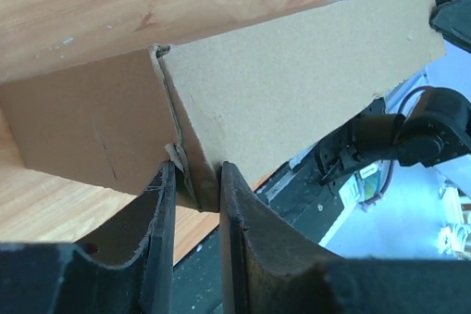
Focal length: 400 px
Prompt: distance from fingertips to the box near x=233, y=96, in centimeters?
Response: 3.1

